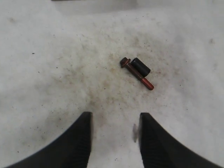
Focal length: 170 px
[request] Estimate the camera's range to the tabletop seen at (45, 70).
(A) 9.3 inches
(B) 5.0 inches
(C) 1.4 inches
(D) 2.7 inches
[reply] A
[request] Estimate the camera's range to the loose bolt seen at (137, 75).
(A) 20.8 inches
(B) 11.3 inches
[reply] B
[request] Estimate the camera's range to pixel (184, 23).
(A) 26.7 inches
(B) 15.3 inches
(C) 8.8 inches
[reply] B
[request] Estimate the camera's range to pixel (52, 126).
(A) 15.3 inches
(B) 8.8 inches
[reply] B
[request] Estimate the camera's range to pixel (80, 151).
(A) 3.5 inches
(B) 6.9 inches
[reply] A
